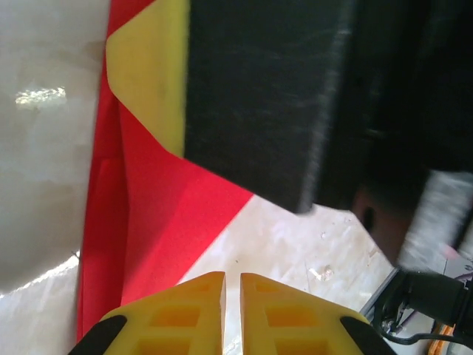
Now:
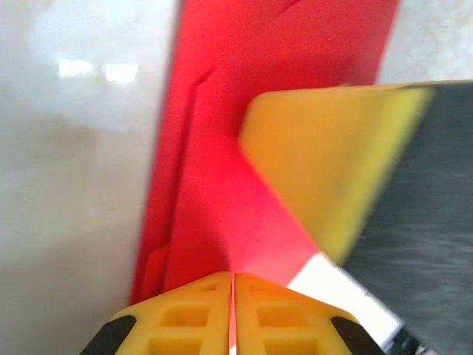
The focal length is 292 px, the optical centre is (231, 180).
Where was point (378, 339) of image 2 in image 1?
[356, 306]
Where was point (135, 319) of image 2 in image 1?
on the gripper
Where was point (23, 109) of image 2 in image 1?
[28, 184]
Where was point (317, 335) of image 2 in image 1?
on the gripper
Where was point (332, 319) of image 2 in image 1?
on the gripper
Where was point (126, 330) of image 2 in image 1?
on the gripper
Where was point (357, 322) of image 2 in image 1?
on the gripper
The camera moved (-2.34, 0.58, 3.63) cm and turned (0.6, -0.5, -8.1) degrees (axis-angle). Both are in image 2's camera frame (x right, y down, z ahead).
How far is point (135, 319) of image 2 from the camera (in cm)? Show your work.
In image 1: it moves with the camera, so can't triangulate
Depth ≈ 6.2 cm
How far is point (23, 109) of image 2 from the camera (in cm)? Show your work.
In image 1: (28, 184)
Lens distortion: small
Corrected for the turn = (28, 184) rotated by (-0.6, 0.5, 8.1) degrees = (33, 159)
Parallax in y = 159 − 109 = 50 px
Pixels from centre = 159 − 180 = -21 px
Depth = (focal length × move down − pixels from centre × move ahead) / parallax = (292 × 0.58 − (-21) × 3.63) / 50 = (169.36 − (-76.23)) / 50 = 245.59 / 50 = 4.9 cm
